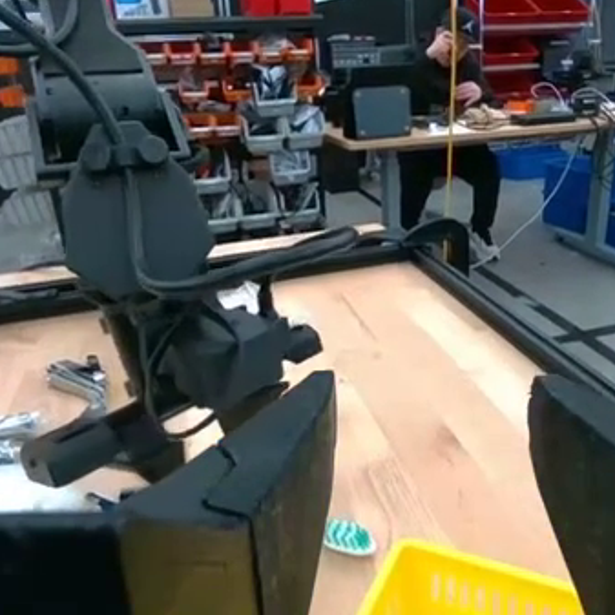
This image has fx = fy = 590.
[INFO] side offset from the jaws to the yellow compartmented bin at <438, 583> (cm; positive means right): +2
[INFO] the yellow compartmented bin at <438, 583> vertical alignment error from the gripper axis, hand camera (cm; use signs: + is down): +17
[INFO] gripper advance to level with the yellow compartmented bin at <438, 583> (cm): 11
